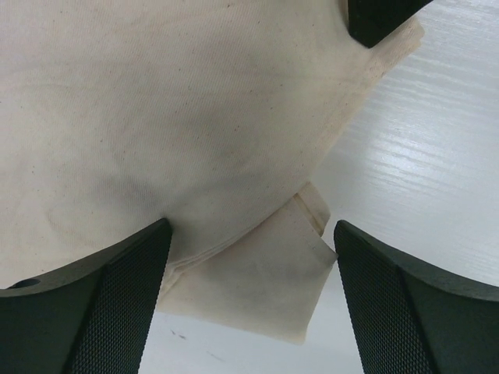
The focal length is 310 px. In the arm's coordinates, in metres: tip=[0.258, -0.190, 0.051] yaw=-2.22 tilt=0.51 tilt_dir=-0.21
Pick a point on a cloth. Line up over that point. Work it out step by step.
Cloth: at (189, 112)
Going straight down, the gripper lands at: (252, 230)
Offset right in the picture ≈ -0.028 m
Offset up in the picture ≈ 0.055 m
Picture right, in the arm's axes = (cos(yaw), sin(yaw)) = (cos(-2.22), sin(-2.22)) = (-0.605, -0.797)
Picture up, in the arm's axes = (-sin(yaw), cos(yaw)) = (0.797, -0.605)
Move = offset right × picture right + offset up × picture up = -0.028 × (-0.605, -0.797) + 0.055 × (0.797, -0.605) = (0.061, -0.011) m
New position = tip + move = (0.258, -0.190) + (0.061, -0.011) = (0.319, -0.201) m
Length of the move = √(0.061² + (-0.011)²) = 0.062 m
Lined up before the move (within 0.02 m)? 0.062 ≥ 0.02, so no
